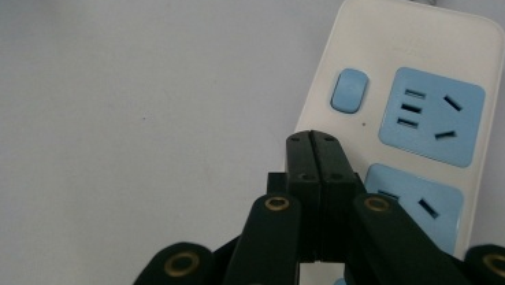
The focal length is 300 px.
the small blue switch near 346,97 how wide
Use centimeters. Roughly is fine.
1
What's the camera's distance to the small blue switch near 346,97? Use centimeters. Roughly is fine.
12
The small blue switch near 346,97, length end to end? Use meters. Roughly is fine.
0.02
